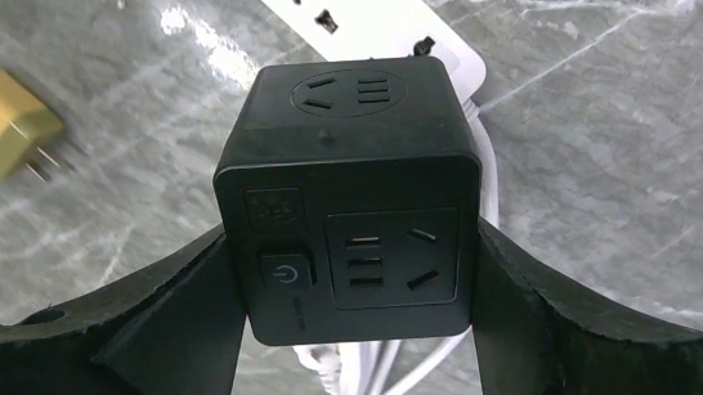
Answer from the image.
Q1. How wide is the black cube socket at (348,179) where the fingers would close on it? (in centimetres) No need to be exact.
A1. 6 cm or so.

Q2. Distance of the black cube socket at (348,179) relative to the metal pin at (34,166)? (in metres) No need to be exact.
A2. Somewhere around 0.27 m.

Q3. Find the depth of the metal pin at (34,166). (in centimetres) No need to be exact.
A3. Approximately 30 cm.

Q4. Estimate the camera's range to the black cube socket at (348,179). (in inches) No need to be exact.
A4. Roughly 4 in.

